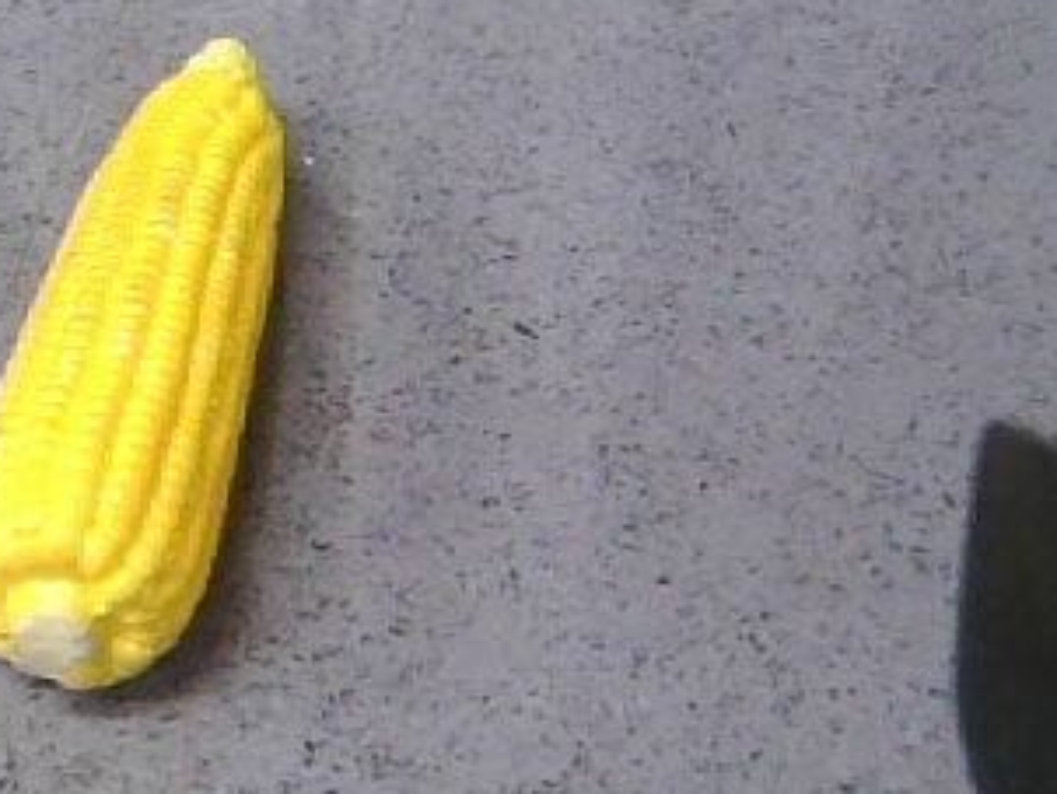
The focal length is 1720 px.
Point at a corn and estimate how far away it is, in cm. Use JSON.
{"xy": [85, 533], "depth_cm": 30.2}
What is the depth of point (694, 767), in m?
0.319
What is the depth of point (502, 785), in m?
0.316
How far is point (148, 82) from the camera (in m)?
0.479
